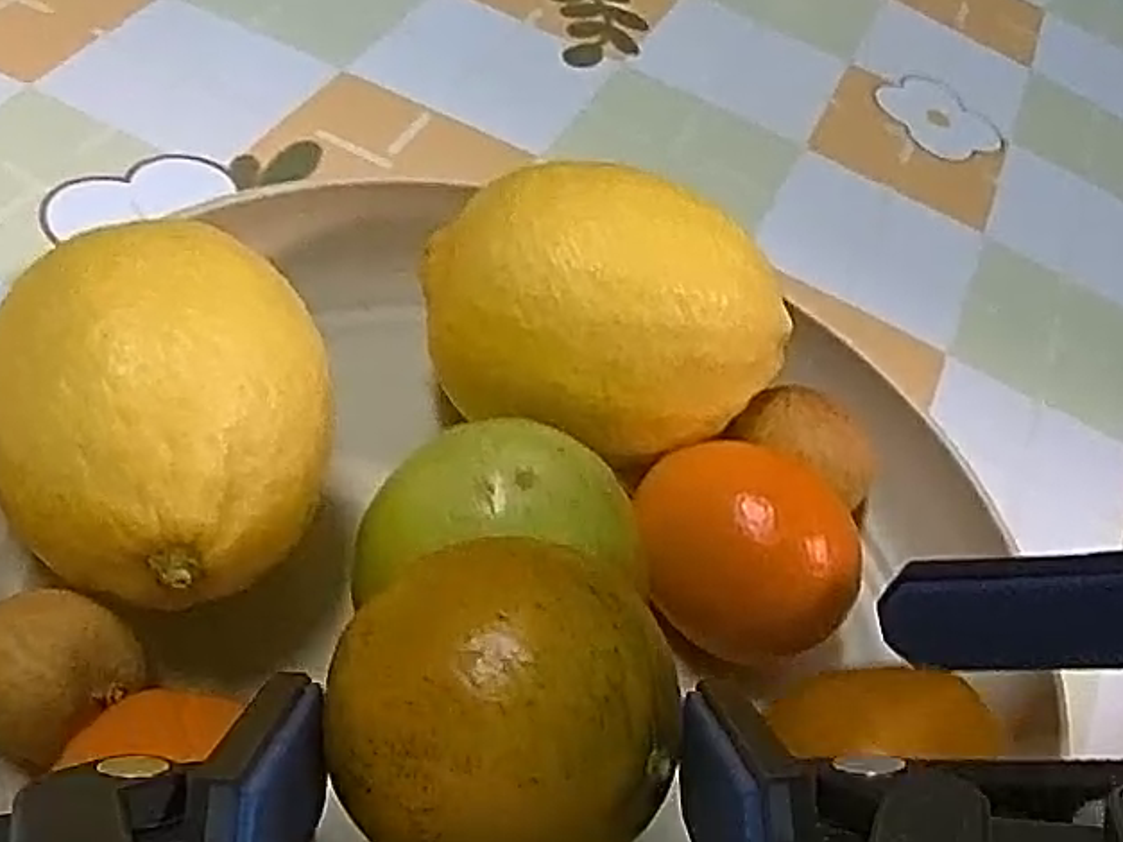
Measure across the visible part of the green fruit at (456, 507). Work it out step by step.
Physical span ≈ 3.8 cm
Edge pixels: (364, 516), (624, 492)
Span in pixels = √((624 − 364)² + (516 − 492)²) = 261 px
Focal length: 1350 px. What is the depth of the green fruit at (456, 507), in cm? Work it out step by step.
Depth = focal length × physical span / span in pixels = 1350 × 3.8 / 261 = 19.7 cm
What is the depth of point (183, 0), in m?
0.342
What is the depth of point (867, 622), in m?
0.249
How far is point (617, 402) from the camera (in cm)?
22.8
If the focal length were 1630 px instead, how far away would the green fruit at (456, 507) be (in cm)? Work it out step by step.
Depth = focal length × physical span / span in pixels = 1630 × 3.8 / 261 = 23.7 cm
